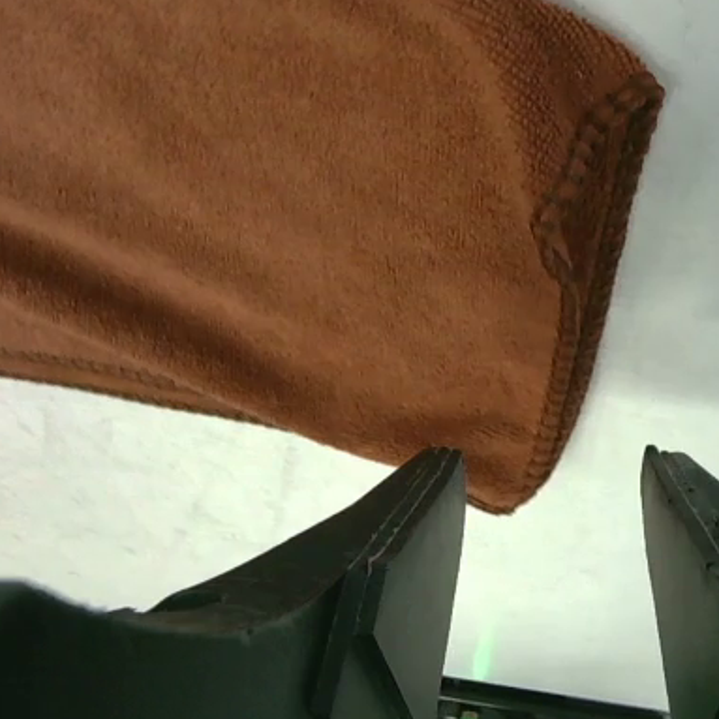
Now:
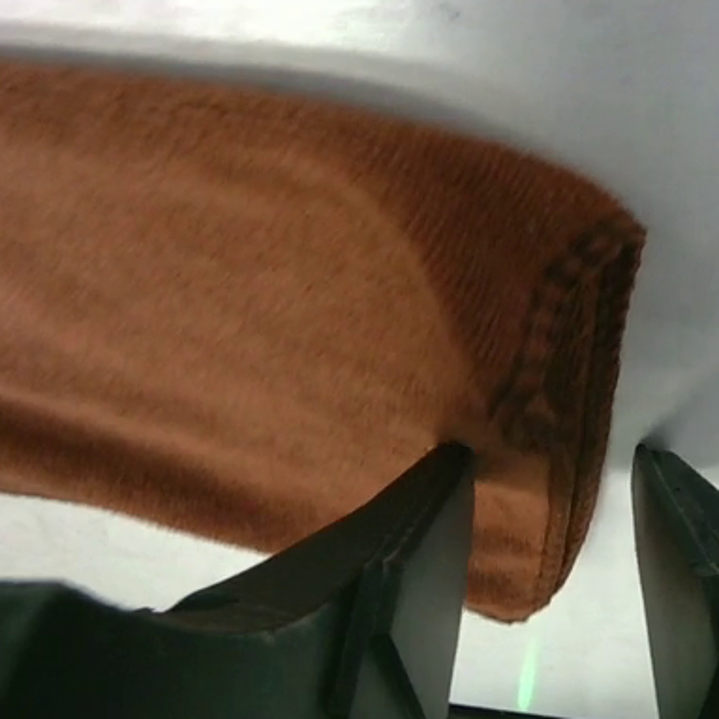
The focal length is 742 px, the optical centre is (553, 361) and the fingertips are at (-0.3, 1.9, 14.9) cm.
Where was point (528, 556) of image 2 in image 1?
[523, 441]
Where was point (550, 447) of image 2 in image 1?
[564, 284]
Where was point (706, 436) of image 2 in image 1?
[691, 308]
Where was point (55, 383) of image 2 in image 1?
[130, 232]
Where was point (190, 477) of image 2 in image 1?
[227, 345]
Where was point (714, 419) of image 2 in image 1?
[699, 289]
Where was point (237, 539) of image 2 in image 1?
[260, 408]
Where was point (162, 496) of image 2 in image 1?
[200, 358]
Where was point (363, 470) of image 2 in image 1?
[389, 338]
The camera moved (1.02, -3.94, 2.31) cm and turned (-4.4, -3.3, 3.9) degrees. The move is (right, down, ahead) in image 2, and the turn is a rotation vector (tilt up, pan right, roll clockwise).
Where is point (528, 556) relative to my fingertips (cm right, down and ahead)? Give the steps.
In image 1: (523, 441)
Lens distortion: small
With the camera's turn undone = (523, 441) rotated by (4.4, 3.3, -3.9) degrees = (569, 384)
Disparity in y = 384 − 556 = -172 px
Pixels from centre = 384 − 361 = 23 px
Depth = (focal length × move down − pixels from centre × move ahead) ÷ disparity = (742 × (-3.94) − 23 × 2.31) ÷ (-172) = (-2923.48 − 53.13) ÷ (-172) = -2976.61 ÷ (-172) = 17.3 cm
Right of the camera = (x − centre x) × depth ÷ focal length = (528 − 553) × 17.3 ÷ 742 = -0.6 cm
Down from the camera = (y − centre y) × depth ÷ focal length = (556 − 361) × 17.3 ÷ 742 = 4.5 cm
From the fingertips = (right, down, depth) − fingertips = (-0.6, 4.5, 17.3) − (-0.3, 1.9, 14.9) = (-0.3, 2.6, 2.4) cm
Between the fingers? no
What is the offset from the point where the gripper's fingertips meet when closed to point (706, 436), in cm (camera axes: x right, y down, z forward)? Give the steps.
In image 1: (691, 308)
Lens distortion: small
With the camera's turn undone = (691, 308) rotated by (4.4, 3.3, -3.9) degrees = (731, 238)
Disparity in y = 238 − 436 = -198 px
Pixels from centre = 238 − 361 = -123 px
Depth = (focal length × move down − pixels from centre × move ahead) ÷ disparity = (742 × (-3.94) − (-123) × 2.31) ÷ (-198) = (-2923.48 − (-284.13)) ÷ (-198) = -2639.35 ÷ (-198) = 13.3 cm
Right of the camera = (x − centre x) × depth ÷ focal length = (706 − 553) × 13.3 ÷ 742 = 2.7 cm
Down from the camera = (y − centre y) × depth ÷ focal length = (436 − 361) × 13.3 ÷ 742 = 1.3 cm
From the fingertips = (right, down, depth) − fingertips = (2.7, 1.3, 13.3) − (-0.3, 1.9, 14.9) = (3.0, -0.6, -1.6) cm
Between the fingers? maybe
